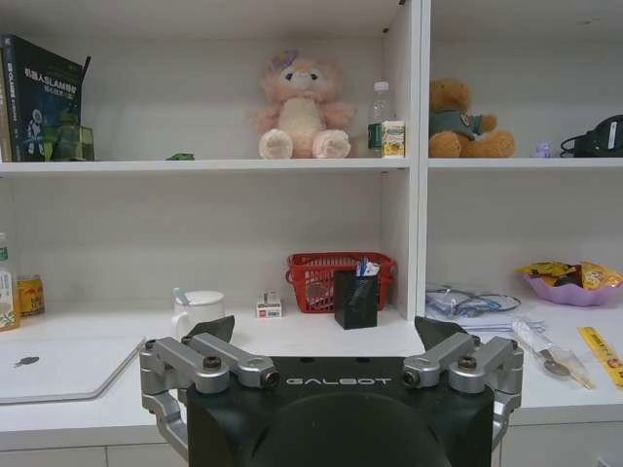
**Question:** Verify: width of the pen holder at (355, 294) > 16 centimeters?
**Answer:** no

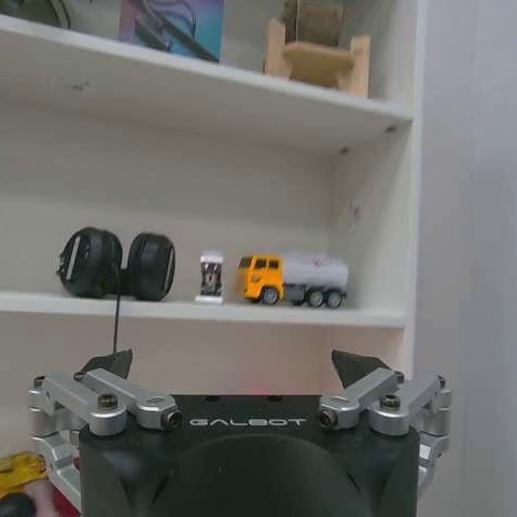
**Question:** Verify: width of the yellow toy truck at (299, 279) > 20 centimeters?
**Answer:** no

